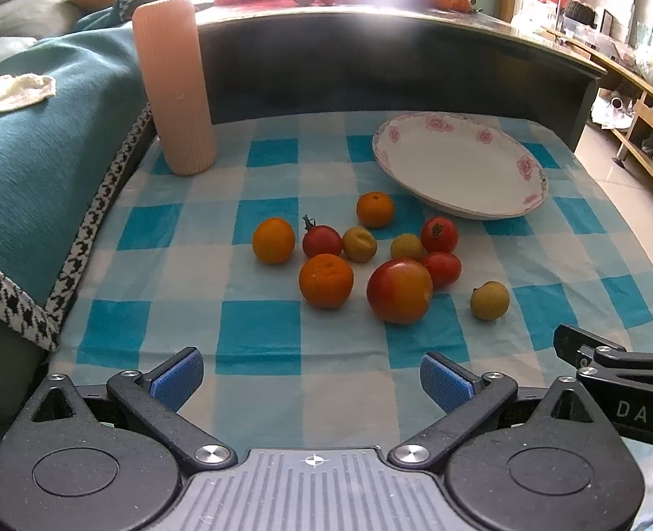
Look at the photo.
Query: Depth to point (600,279), please. Tell me briefly.
Result: Point (600,279) sits 240 millimetres from the camera.
Query: Depth to point (322,128), please. Tell me briefly.
Result: Point (322,128) sits 386 millimetres from the camera.
Query: Depth to point (488,102), please. Tell me briefly.
Result: Point (488,102) sits 391 millimetres from the camera.
Query: Depth to point (550,264), please. Tell me briefly.
Result: Point (550,264) sits 254 millimetres from the camera.
Query: Depth to point (361,289), please. Tell me briefly.
Result: Point (361,289) sits 241 millimetres from the camera.
Query: Depth to point (549,200), please. Tell me briefly.
Result: Point (549,200) sits 307 millimetres from the camera.
Query: distance from point (549,200) to point (262,279)? Tell me briefly.
Result: The segment joining point (549,200) and point (262,279) has a length of 308 millimetres.
Query: What is the distance between point (600,279) and point (550,264), measured point to point? Tell me briefly.
Result: As the crow flies, point (600,279) to point (550,264) is 61 millimetres.
